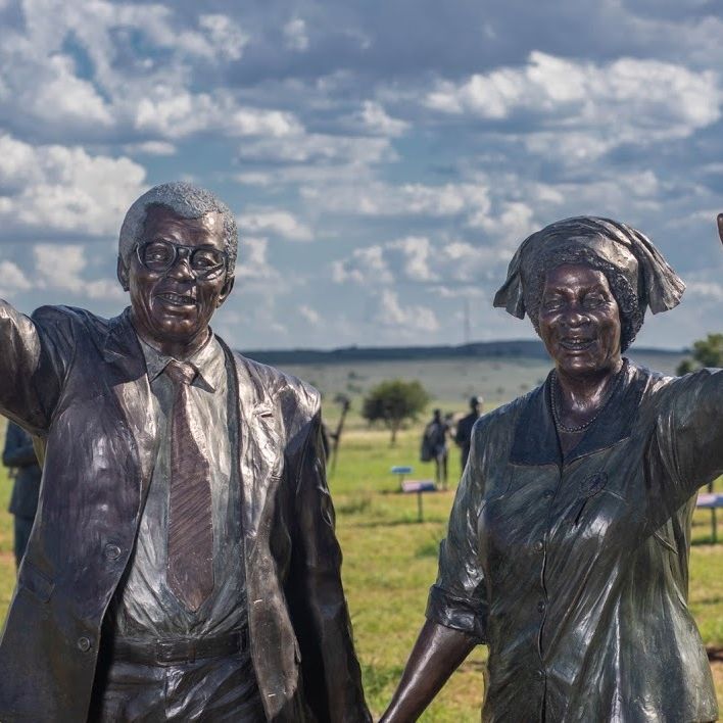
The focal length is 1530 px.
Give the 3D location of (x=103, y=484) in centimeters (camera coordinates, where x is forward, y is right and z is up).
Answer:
(431, -72, -35)

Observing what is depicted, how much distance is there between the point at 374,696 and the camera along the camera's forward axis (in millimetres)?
9500

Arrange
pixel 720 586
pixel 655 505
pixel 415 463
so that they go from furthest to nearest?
pixel 415 463
pixel 720 586
pixel 655 505

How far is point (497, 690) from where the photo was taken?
13.7 ft

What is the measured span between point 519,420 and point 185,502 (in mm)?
973

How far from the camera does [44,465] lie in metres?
4.41

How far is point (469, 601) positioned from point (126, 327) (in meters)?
1.28

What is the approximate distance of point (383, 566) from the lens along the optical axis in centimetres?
1575

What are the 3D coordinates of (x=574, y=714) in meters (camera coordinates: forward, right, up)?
(4.00, 0.55, -0.92)

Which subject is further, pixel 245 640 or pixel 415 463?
pixel 415 463

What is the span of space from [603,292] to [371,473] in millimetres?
27188

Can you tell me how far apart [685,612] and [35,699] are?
1812 mm

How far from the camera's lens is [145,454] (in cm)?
436

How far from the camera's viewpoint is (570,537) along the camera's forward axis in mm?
3979

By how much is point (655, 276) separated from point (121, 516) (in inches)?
63.2

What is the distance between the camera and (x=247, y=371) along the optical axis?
4.65 meters

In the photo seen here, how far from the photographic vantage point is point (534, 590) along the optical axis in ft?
13.3

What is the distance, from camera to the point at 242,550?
14.3ft

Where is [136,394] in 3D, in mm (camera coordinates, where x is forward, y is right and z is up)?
(4438, -651, -96)

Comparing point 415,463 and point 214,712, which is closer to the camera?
point 214,712

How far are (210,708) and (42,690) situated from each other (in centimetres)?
47

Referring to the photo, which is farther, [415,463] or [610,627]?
[415,463]

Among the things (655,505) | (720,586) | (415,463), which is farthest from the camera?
(415,463)
